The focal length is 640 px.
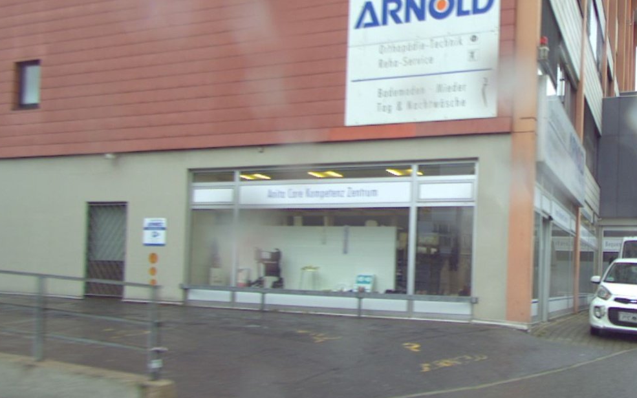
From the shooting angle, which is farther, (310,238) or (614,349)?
(310,238)

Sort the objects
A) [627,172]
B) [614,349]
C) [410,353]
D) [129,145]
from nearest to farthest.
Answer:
1. [410,353]
2. [614,349]
3. [129,145]
4. [627,172]

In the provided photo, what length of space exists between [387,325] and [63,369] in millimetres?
5452

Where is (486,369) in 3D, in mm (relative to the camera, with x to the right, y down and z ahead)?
(2202, 2152, 8094)

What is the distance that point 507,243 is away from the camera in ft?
36.0

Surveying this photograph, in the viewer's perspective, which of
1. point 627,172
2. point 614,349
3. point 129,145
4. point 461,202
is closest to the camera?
point 614,349

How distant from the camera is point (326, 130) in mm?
12898

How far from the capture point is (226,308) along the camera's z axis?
13578mm

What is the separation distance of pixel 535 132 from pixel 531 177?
771mm

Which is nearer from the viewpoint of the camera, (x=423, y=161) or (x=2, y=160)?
(x=423, y=161)

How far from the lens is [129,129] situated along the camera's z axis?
15.4 metres

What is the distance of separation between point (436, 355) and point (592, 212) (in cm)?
1437

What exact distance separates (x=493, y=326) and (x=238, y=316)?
4.56m

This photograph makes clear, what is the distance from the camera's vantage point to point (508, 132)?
11.2 metres

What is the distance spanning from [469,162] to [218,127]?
5530 millimetres

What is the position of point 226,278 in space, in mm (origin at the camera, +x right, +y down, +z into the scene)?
(-2050, 1740, 14779)

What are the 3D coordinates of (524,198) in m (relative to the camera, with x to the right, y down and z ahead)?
(3.59, -0.02, 10.93)

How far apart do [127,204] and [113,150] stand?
4.15ft

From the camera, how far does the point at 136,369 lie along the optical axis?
25.4 ft

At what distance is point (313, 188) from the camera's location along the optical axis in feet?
43.1

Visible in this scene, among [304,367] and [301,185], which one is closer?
[304,367]

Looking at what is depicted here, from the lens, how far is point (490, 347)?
9.05 metres

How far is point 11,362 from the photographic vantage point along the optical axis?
22.6ft
